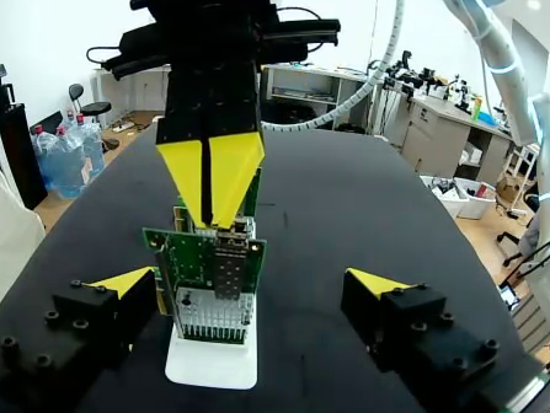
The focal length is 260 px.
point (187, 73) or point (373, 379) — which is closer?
point (187, 73)

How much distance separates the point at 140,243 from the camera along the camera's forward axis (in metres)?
0.299

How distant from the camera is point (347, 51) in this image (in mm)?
2443

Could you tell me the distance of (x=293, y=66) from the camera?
87.85 inches

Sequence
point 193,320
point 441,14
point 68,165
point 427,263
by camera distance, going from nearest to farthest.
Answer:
point 193,320 → point 427,263 → point 68,165 → point 441,14

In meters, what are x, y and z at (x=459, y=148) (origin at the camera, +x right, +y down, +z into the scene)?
(1.519, -0.416, 1.679)

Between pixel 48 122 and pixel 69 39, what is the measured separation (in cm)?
83.1

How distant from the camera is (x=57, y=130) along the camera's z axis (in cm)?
124.5

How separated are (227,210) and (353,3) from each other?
10.281ft

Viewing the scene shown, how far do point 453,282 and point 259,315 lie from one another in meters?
0.277

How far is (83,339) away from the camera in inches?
1.88

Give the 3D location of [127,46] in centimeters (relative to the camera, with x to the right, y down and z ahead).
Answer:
(-8.4, -9.1, 11.0)

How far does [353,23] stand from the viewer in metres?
2.262

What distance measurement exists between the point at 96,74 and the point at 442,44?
4066mm

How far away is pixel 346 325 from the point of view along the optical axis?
24.9 centimetres

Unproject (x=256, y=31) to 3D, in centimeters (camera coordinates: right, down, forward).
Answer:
(-0.8, -9.1, 11.2)

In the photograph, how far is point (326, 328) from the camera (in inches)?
9.61

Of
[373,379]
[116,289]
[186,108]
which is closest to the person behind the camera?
[116,289]

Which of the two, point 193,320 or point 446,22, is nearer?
point 193,320

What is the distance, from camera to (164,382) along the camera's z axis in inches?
6.81

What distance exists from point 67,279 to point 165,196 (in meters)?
0.207

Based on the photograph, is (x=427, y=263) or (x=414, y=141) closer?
(x=427, y=263)

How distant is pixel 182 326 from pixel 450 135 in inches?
84.06
